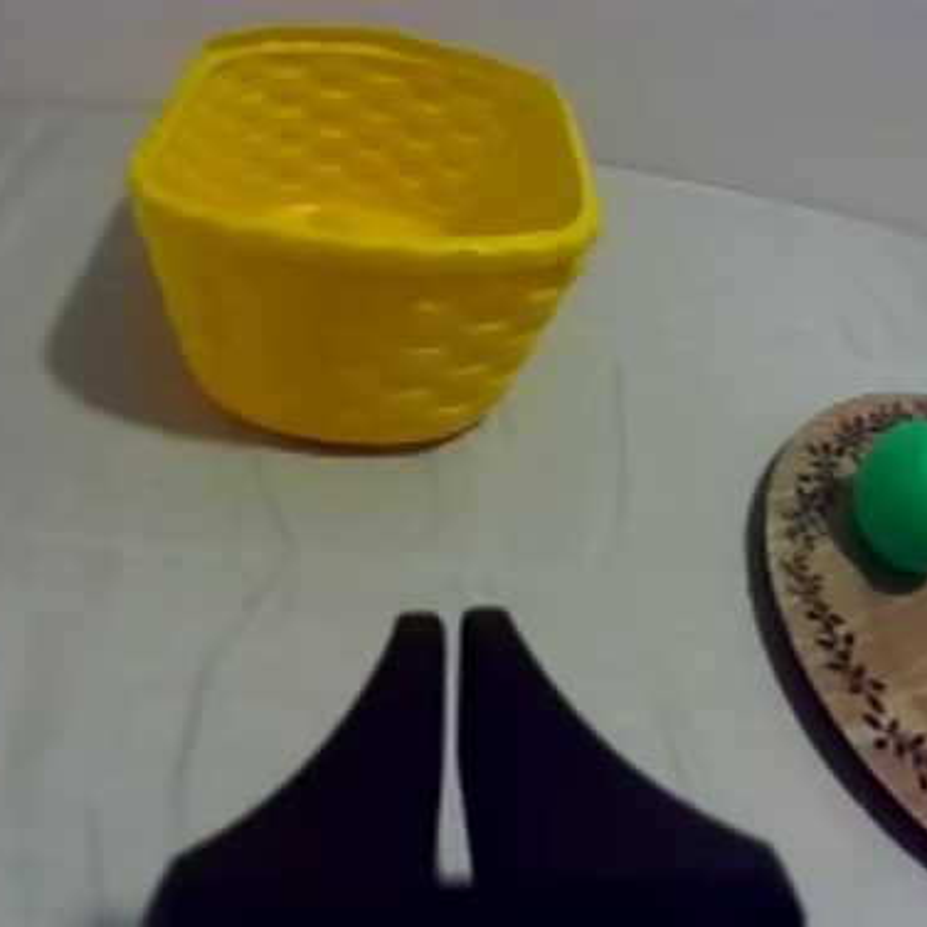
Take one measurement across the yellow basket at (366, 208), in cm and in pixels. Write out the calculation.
True span: about 17.3 cm
Edges: (130, 181), (563, 289)
Apparent span = sqrt((563 - 130)^2 + (289 - 181)^2) = 446 px
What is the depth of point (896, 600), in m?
0.393
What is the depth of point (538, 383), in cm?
47.8
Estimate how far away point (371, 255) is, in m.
0.322
